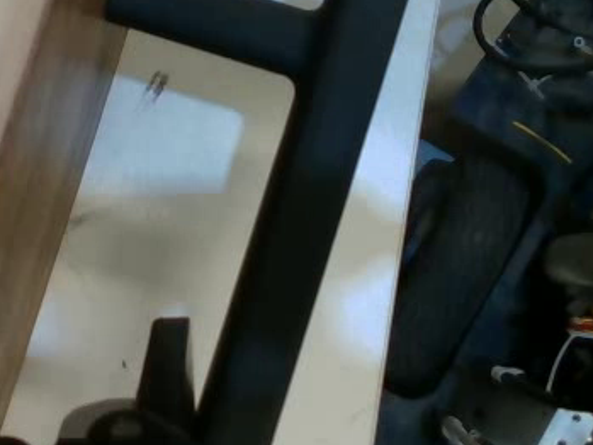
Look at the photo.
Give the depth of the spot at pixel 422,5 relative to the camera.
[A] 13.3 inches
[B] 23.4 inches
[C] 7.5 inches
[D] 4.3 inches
A

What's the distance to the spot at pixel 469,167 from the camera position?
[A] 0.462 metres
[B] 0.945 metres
B

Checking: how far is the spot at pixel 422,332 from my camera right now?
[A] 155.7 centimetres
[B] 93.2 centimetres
B

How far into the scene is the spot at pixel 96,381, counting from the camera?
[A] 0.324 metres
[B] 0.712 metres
A

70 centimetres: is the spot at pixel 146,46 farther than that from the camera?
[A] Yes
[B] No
B

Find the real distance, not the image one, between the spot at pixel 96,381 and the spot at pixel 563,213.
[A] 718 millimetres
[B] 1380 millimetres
A

